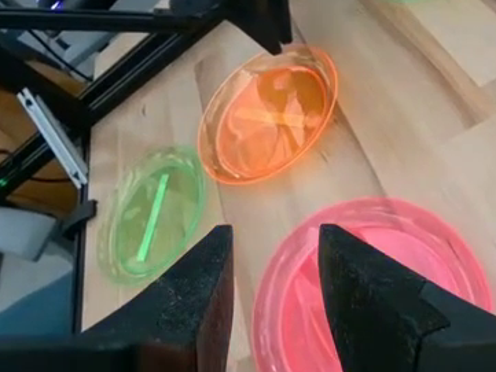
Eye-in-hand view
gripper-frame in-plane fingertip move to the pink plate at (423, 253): right 107 millimeters / down 95 millimeters
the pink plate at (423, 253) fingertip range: 207 millimeters
